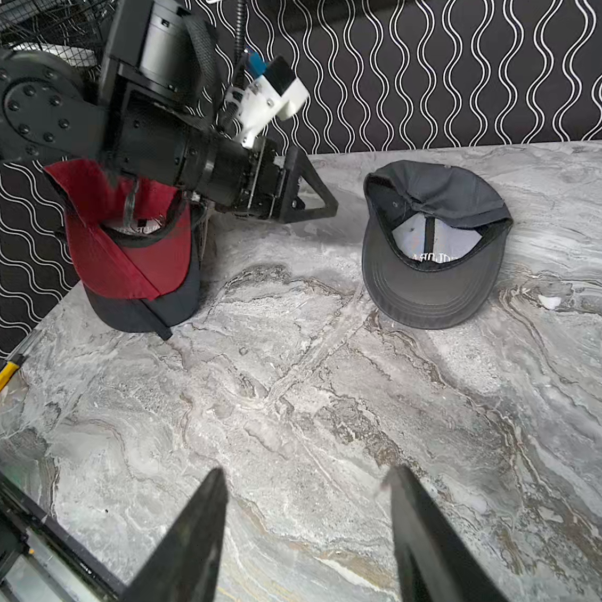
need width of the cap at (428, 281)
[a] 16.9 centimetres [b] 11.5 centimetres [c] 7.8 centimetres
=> [a]
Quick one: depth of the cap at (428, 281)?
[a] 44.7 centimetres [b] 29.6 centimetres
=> [a]
